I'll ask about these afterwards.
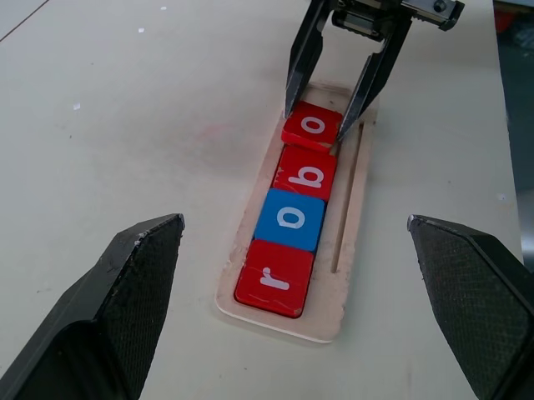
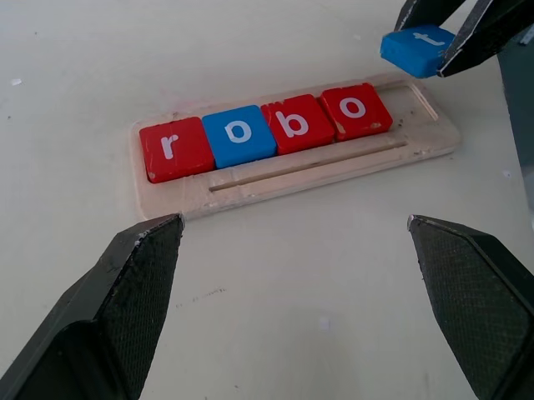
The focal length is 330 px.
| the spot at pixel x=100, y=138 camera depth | 17.1 cm. |
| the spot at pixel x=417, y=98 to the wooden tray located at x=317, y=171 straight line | 9.2 cm. |
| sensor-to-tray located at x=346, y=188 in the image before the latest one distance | 18.7 cm. |
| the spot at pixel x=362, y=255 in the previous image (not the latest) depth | 17.0 cm. |
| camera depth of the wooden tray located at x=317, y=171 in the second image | 16.2 cm. |
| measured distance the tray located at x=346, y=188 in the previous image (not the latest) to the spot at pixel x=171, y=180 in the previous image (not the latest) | 10.2 cm. |
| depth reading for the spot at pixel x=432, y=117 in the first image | 22.2 cm. |
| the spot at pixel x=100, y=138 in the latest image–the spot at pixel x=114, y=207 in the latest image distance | 4.5 cm. |
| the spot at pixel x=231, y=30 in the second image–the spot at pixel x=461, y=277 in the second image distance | 20.9 cm. |
